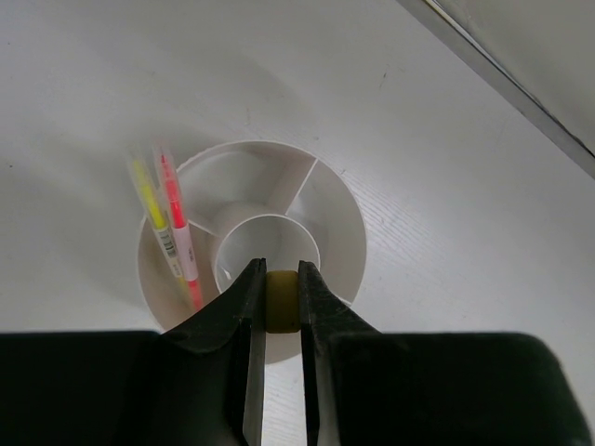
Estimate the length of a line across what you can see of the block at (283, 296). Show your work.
Real size ≈ 2.2 cm
Opposite edges: (283, 270), (283, 333)
Apparent size = 333 - 270 = 63 px
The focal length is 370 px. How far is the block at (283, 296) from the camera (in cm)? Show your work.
Distance from the camera = focal length · real size / apparent size = 370 · 2.2 / 63 = 12.9 cm
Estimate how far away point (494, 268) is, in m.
0.405
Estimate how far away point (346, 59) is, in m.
0.325
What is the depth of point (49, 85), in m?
0.265
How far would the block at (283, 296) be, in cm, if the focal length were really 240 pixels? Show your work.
Distance from the camera = focal length · real size / apparent size = 240 · 2.2 / 63 = 8.4 cm
